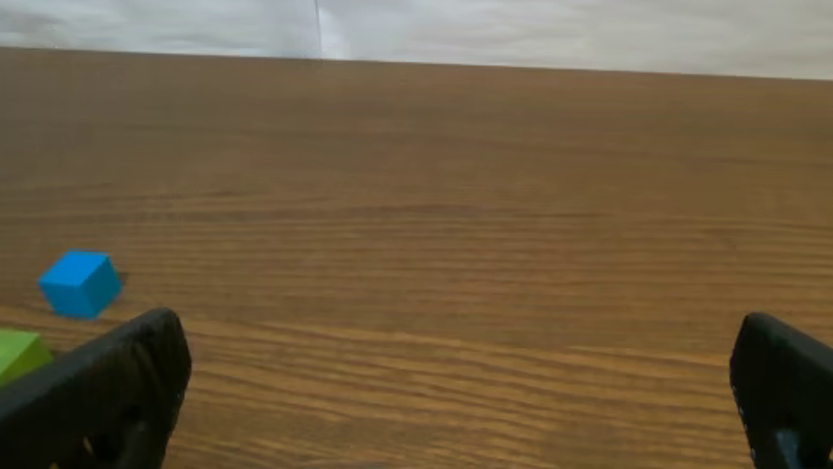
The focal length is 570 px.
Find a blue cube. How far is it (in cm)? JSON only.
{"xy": [78, 281], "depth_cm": 31.7}
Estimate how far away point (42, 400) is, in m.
0.070
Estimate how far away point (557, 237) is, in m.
0.389
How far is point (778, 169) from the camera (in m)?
0.459
